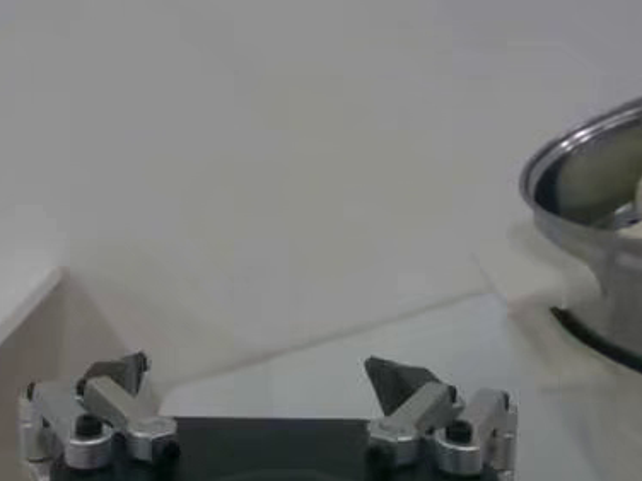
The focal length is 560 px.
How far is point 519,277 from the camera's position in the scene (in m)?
0.32

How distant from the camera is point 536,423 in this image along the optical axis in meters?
0.50

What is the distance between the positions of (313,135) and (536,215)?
1.123 feet

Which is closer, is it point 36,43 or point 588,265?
point 588,265

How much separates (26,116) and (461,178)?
506mm

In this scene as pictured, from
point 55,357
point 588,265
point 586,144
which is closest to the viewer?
point 588,265

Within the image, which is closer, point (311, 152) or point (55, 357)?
point (311, 152)

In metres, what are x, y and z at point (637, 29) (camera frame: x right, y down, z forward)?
(0.318, -0.215, 0.617)

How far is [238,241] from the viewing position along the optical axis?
668 millimetres

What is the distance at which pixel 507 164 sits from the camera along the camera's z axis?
66.0 centimetres

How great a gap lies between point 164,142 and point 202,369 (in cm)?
29.4

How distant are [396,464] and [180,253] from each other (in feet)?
1.81

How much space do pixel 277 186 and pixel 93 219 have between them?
0.746ft

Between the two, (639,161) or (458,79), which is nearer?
(639,161)

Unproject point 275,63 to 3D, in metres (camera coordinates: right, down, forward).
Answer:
(-0.051, -0.194, 0.611)

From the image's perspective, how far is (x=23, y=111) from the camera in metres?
0.61

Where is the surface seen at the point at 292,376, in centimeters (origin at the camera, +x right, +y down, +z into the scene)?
(-3.5, 15.6, 65.4)

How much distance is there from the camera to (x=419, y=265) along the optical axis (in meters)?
0.69

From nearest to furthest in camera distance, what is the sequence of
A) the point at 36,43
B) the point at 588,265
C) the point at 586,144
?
the point at 588,265
the point at 586,144
the point at 36,43

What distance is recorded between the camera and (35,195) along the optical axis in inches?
25.05

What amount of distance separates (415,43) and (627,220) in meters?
0.30

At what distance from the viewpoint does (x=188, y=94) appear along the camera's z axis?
2.016ft

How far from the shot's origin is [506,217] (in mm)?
678
